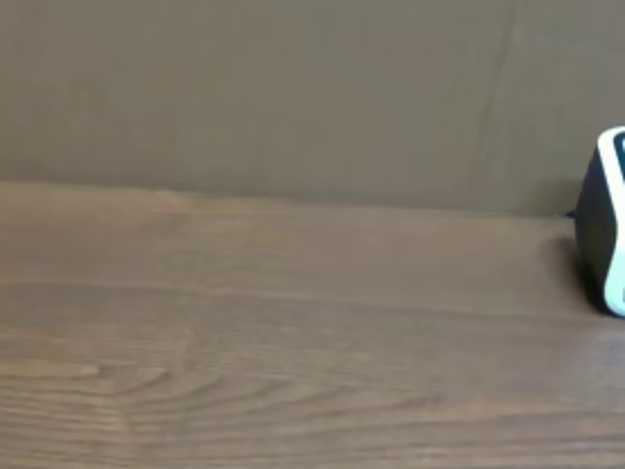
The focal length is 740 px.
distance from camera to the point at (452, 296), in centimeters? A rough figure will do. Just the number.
50

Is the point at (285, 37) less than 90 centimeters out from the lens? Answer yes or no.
Yes

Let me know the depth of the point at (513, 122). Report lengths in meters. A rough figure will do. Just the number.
0.63

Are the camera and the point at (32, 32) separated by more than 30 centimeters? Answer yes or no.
Yes

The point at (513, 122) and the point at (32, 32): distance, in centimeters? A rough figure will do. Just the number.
39

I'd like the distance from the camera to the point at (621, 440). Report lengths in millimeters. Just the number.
385

